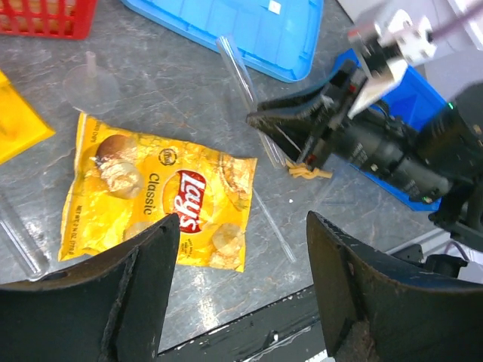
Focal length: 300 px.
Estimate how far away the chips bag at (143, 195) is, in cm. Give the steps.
True size ≈ 23.9 cm
Edges: (71, 187), (249, 208)
Size in pixels = sqrt((249 - 71)^2 + (208 - 187)^2) = 179 px
Distance from the camera = focal length * true size / size in pixels = 300 * 23.9 / 179 = 40.1 cm
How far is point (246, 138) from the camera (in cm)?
47.0
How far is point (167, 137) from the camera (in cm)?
40.0
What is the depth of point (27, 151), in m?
0.34
